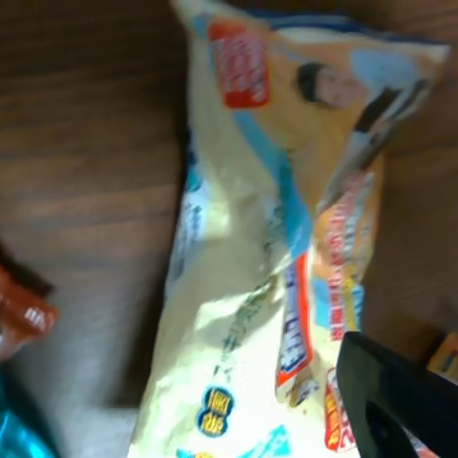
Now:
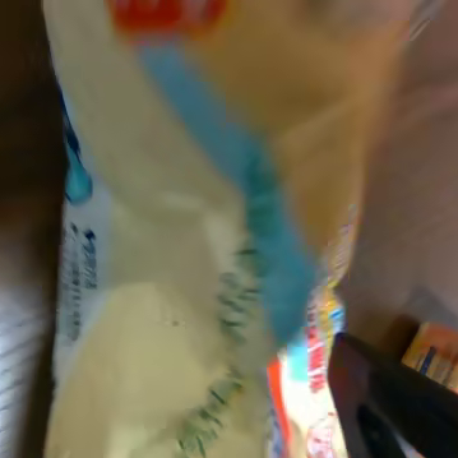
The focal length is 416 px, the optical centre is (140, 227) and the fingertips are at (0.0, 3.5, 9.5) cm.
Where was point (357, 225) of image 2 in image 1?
[374, 235]
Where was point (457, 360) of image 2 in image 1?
out of view
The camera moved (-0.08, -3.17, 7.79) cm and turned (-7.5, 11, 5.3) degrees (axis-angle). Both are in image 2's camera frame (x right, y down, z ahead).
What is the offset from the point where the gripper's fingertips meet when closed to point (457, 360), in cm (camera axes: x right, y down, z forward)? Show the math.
In image 1: out of view, so can't triangulate
Depth by eye ≈ 17.4 cm
Right of the camera ≈ 13.5 cm
Down from the camera ≈ 5.6 cm
From the fingertips = (right, down, depth) - fingertips = (13.5, 5.6, 17.4) - (0.0, 3.5, 9.5) = (13.5, 2.1, 7.9) cm
Between the fingers? no
